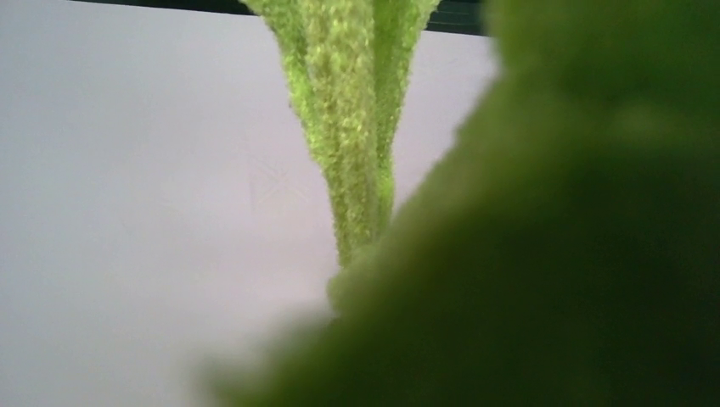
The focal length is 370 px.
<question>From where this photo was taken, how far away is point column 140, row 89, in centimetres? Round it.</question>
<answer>48cm</answer>
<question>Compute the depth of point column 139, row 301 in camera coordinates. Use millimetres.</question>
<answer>477mm</answer>
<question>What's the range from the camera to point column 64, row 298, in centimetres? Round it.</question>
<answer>48cm</answer>
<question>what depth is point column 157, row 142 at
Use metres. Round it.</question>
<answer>0.48m</answer>
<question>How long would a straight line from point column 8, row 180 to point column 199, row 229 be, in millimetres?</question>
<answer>261mm</answer>
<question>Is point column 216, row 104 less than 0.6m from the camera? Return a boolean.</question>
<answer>true</answer>
